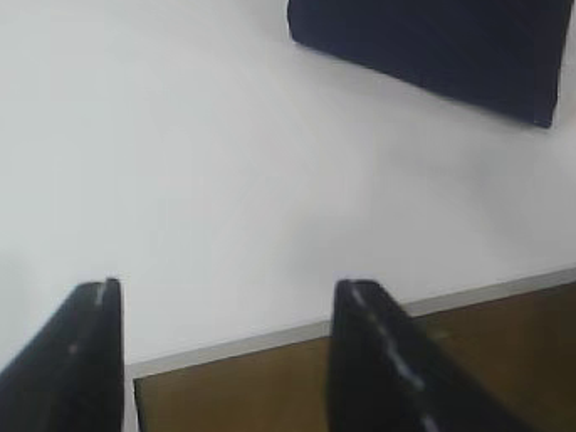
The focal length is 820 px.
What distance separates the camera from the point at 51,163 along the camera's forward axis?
0.407 m

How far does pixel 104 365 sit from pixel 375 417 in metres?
0.032

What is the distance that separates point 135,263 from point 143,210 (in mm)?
28

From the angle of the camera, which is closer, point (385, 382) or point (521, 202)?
point (385, 382)

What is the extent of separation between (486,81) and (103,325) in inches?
13.23

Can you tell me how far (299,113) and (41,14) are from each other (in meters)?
0.162

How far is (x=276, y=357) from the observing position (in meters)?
0.397

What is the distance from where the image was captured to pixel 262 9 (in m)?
0.464

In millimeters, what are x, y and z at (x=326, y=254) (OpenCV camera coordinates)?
(18, 18, 390)

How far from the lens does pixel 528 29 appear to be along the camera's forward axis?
1.230ft

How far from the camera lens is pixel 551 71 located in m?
0.392

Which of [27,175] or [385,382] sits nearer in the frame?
[385,382]

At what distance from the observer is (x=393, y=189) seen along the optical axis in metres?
0.409

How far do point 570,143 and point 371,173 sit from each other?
0.101 meters

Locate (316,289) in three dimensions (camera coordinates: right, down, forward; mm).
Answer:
(12, 33, 381)

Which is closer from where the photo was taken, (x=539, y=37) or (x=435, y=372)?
(x=435, y=372)

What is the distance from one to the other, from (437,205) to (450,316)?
0.170ft

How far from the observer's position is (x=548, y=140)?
0.427 m

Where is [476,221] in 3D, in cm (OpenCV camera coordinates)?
(8.8, 0.2, 40.3)

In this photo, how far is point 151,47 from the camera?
44.7 cm

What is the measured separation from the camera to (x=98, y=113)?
42.3cm
